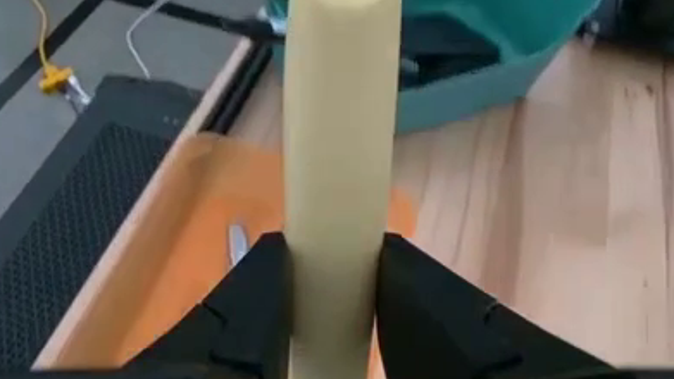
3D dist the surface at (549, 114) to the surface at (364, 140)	51.7 cm
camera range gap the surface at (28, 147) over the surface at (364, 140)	142.5 cm
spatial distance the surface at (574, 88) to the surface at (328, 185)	55.9 cm
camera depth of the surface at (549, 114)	56.7 cm
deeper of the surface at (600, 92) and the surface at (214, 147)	the surface at (600, 92)
